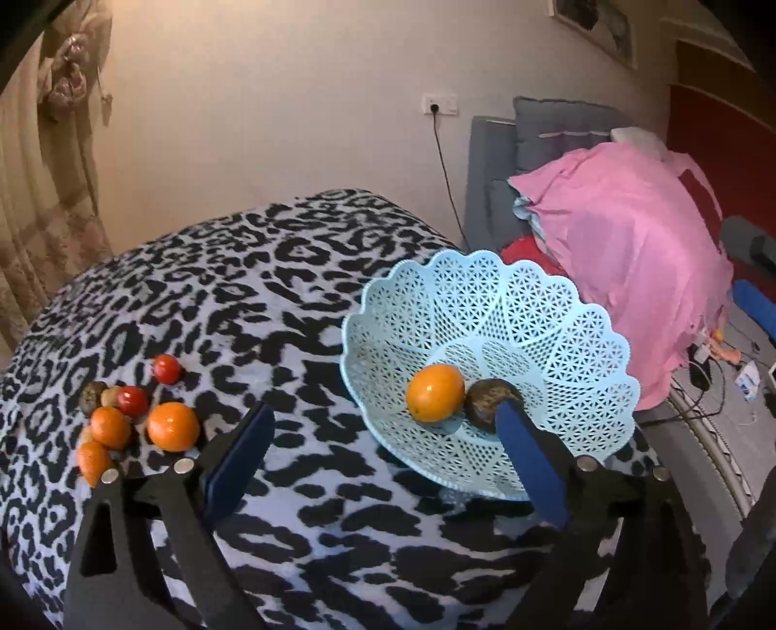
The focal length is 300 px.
The pale blue lattice basket at <518, 324> has a depth from the camera of 25.5 centimeters.
The camera sees the orange at <435, 392> at a depth of 17.9 centimeters.
A gripper closing on the orange at <435, 392> needs an opening of about 3.8 centimeters.
